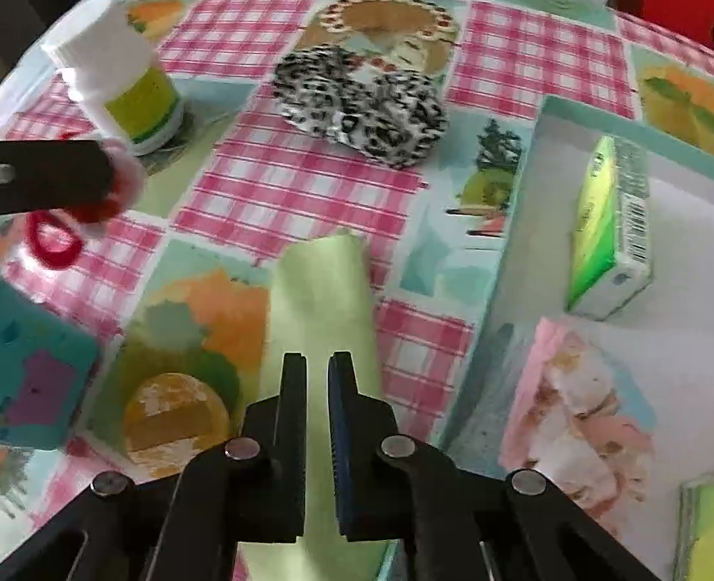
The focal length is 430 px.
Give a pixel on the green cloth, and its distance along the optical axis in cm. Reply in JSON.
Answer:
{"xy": [323, 307], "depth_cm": 17.8}

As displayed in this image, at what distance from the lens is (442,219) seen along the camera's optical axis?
0.639ft

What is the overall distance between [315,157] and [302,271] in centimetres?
7.1

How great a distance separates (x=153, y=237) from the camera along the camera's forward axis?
211 millimetres

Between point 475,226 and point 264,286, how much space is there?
102 mm

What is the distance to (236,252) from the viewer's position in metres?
0.201

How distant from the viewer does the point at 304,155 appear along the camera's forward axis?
22.0 centimetres

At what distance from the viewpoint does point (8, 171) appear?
67mm

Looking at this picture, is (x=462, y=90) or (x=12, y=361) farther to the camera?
(x=462, y=90)

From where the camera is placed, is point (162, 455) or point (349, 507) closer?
point (349, 507)

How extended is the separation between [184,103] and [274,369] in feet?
0.647

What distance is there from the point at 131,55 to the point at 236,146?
0.084 metres

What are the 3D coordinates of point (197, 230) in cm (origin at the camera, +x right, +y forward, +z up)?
(-8.3, 20.9, 3.1)

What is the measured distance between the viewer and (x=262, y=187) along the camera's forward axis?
0.215 metres

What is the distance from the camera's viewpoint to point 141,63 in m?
0.190

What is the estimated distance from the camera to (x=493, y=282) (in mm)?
148

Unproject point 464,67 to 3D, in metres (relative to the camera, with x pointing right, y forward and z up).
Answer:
(0.070, 0.233, 0.136)

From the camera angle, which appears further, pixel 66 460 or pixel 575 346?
pixel 66 460
